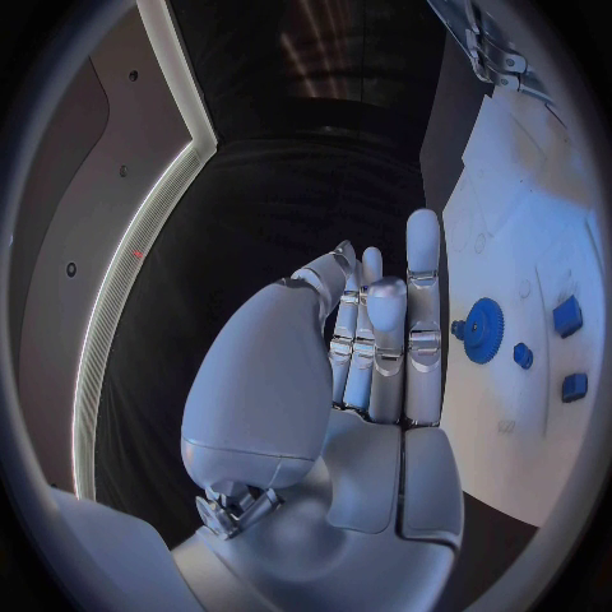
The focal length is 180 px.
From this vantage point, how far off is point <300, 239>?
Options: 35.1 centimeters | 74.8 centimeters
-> 74.8 centimeters
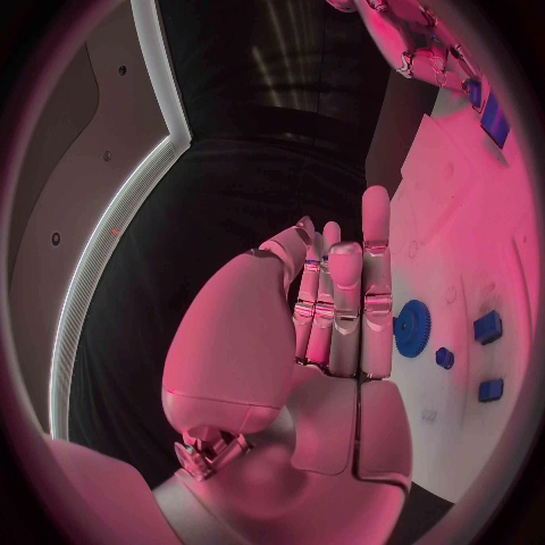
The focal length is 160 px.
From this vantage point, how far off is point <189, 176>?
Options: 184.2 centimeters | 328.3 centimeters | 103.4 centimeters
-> 103.4 centimeters
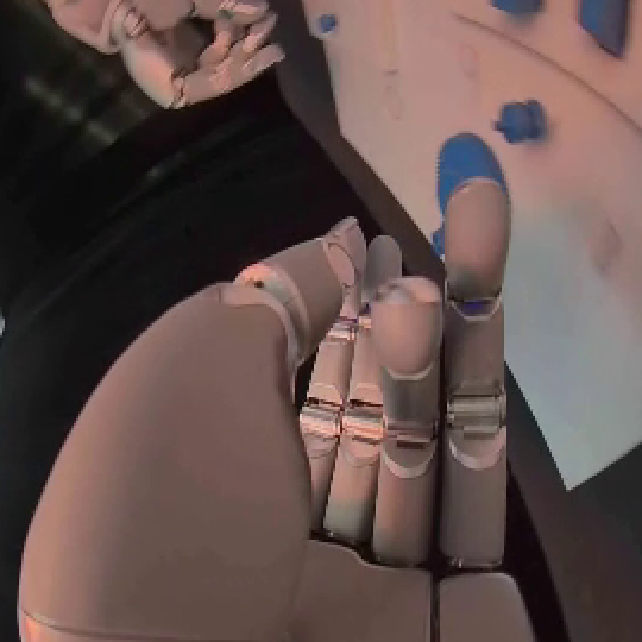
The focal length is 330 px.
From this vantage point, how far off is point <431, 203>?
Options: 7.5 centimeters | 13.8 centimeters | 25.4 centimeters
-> 25.4 centimeters
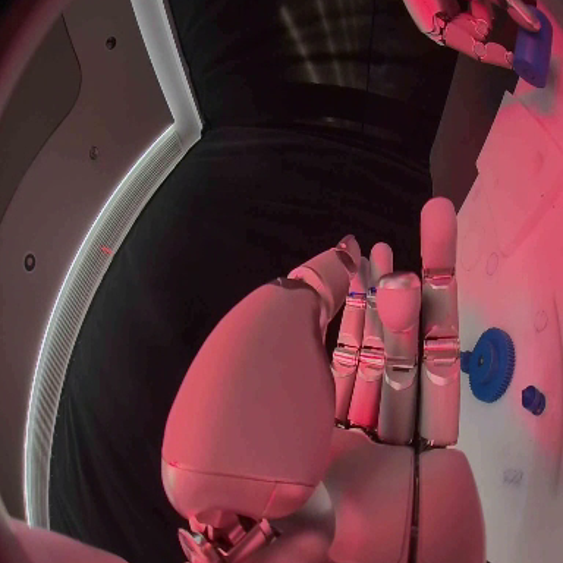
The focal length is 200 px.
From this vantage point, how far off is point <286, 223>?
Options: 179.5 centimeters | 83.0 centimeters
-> 83.0 centimeters
